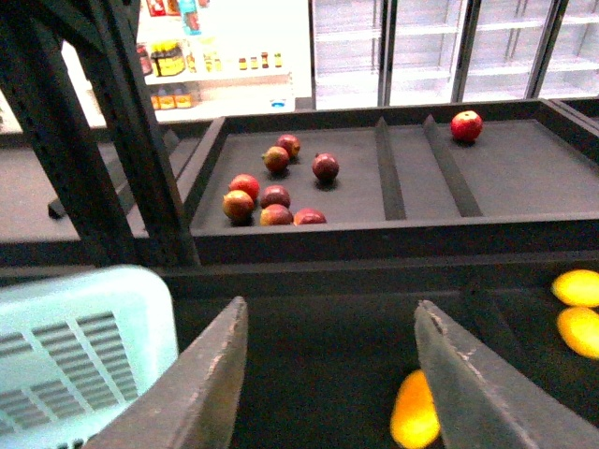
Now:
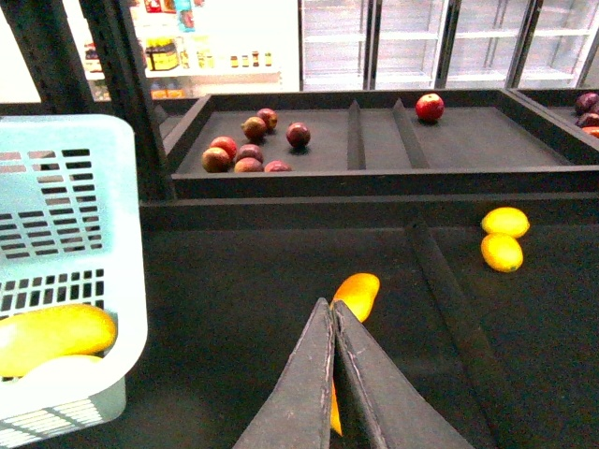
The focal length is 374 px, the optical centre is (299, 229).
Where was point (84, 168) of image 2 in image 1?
[108, 332]
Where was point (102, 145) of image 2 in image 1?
[129, 308]
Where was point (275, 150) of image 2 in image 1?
[300, 182]
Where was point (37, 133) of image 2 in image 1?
[41, 305]
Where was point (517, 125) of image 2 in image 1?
[564, 144]
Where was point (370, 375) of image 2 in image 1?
on the gripper
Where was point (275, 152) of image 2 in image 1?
[300, 185]
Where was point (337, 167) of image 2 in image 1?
[372, 208]
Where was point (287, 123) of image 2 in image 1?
[311, 151]
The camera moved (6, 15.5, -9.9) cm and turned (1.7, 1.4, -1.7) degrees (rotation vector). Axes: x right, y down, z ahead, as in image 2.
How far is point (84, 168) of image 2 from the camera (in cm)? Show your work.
Match in image 1: (108, 332)
Lens distortion: small
Corrected for the turn = (108, 332) rotated by (-1.7, -1.4, 1.7) degrees = (91, 339)
Parallax in y = 339 − 168 = 171 px
Pixels from centre = 339 − 229 = 110 px
Depth = (focal length × move down − pixels from centre × move ahead) / parallax = (374 × 15.5 − 110 × (-9.9)) / 171 = (5797 − (-1089)) / 171 = 6886 / 171 = 40.3 cm
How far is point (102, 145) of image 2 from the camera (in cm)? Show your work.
Match in image 1: (129, 308)
Lens distortion: small
Corrected for the turn = (129, 308) rotated by (-1.7, -1.4, 1.7) degrees = (114, 315)
Parallax in y = 315 − 145 = 170 px
Pixels from centre = 315 − 229 = 86 px
Depth = (focal length × move down − pixels from centre × move ahead) / parallax = (374 × 15.5 − 86 × (-9.9)) / 170 = (5797 − (-851.4)) / 170 = 6648.4 / 170 = 39.1 cm
